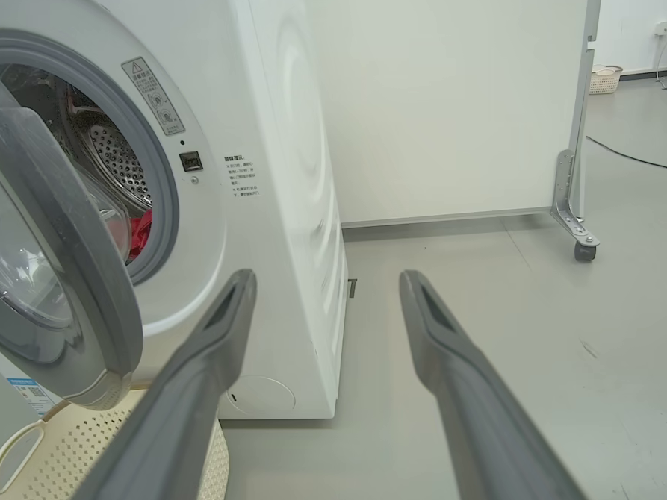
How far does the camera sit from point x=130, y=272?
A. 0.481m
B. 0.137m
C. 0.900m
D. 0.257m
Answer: A. 0.481m
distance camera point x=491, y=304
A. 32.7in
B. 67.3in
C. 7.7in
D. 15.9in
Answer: A. 32.7in
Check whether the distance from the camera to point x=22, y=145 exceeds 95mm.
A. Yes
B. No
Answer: A. Yes
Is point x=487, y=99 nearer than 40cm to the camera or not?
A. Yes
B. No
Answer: B. No
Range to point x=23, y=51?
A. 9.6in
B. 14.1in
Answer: B. 14.1in
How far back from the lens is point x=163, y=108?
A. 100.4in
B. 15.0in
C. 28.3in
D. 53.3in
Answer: B. 15.0in
